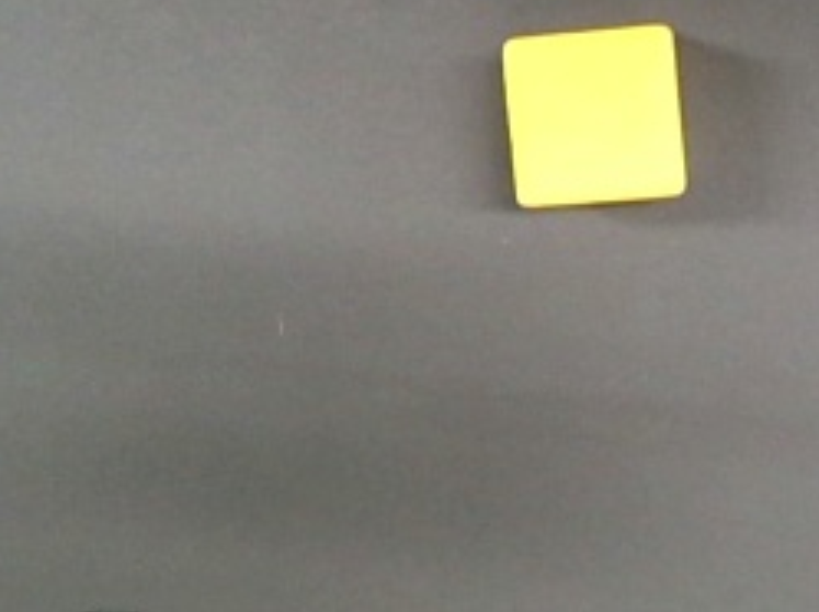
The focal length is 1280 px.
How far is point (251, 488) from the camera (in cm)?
44.5
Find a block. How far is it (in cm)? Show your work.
Position in the image: (593, 90)
Opposite edges: (587, 29), (602, 203)
Span in pixels = √((602 − 587)² + (203 − 29)²) = 175 px
True span ≈ 5.1 cm
Distance = focal length × true span ÷ span in pixels = 1280 × 5.1 ÷ 175 = 37.3 cm
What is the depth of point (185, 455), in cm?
44.6
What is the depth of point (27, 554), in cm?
45.4
